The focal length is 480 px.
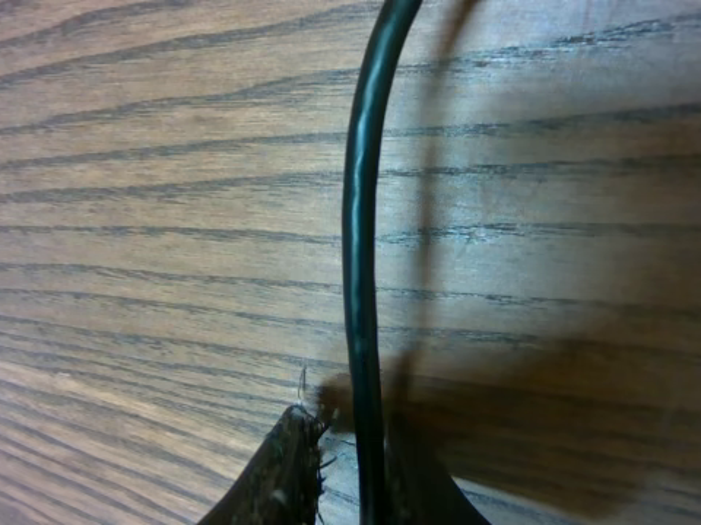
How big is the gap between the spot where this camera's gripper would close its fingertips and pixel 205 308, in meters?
0.045

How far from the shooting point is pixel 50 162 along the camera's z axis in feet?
0.394

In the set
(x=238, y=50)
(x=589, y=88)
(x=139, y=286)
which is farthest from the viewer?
(x=139, y=286)

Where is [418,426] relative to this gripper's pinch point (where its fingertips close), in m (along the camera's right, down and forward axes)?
(0.013, -0.001, 0.000)

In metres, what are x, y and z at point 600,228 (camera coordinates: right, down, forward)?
(0.041, -0.006, 0.076)

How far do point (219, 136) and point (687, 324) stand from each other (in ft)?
0.303

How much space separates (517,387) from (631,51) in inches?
2.29

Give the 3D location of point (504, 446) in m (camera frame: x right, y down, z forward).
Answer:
(0.029, 0.035, 0.089)

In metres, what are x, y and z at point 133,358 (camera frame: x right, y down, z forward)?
(-0.056, 0.025, 0.123)

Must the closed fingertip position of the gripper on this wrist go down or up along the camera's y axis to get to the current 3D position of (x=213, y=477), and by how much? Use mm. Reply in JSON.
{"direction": "down", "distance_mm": 20}

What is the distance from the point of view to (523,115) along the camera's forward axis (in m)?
0.077

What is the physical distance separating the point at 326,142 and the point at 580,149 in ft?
0.147

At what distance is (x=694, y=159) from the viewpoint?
0.070 meters

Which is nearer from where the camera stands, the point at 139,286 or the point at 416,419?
the point at 416,419

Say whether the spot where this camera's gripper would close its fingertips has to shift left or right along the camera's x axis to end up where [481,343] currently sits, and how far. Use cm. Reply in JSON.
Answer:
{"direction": "right", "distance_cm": 2.3}

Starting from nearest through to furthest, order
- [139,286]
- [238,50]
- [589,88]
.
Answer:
[589,88] → [238,50] → [139,286]

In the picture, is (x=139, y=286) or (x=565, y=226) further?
(x=139, y=286)

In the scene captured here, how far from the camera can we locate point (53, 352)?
134 millimetres

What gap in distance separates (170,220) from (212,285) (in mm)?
18

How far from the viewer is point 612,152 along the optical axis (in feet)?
0.241

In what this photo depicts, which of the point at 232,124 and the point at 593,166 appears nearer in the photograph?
the point at 593,166

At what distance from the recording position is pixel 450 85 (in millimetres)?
80

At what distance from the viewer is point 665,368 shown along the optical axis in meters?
0.076

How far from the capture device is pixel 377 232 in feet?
0.297

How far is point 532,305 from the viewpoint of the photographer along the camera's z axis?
0.271 ft

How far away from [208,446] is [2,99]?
10.4 cm

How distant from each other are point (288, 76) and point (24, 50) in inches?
2.92
